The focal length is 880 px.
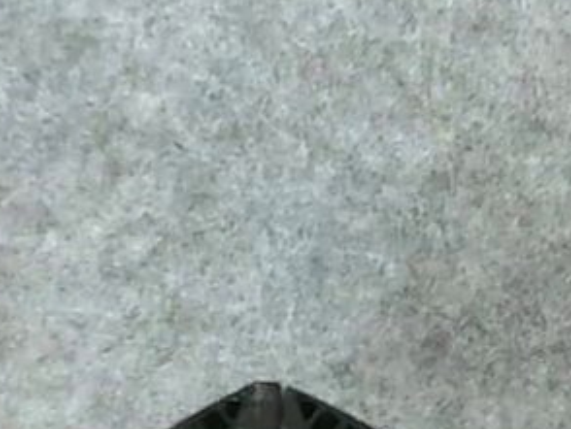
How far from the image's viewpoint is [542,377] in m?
0.16

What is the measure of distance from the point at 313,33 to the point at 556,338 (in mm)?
70

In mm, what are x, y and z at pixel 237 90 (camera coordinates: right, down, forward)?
(-8, -22, 156)

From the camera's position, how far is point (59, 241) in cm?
15.6

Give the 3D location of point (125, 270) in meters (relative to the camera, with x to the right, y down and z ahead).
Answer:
(-0.028, 0.010, 0.156)

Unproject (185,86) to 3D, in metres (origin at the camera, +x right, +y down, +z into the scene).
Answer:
(-0.017, -0.022, 0.156)

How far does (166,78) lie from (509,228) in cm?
6.7

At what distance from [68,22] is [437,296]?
3.17 inches

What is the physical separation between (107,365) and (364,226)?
0.05 metres

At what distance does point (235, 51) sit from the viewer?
0.16 metres

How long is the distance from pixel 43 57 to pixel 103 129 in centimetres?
1.6

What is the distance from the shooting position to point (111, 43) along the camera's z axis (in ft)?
0.51

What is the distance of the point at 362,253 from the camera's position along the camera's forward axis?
157 millimetres

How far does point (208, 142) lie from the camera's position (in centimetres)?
15.6

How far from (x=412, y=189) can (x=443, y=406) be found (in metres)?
0.04

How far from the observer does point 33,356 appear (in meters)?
0.16

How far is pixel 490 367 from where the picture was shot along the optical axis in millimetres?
159

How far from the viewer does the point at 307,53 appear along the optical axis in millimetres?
157
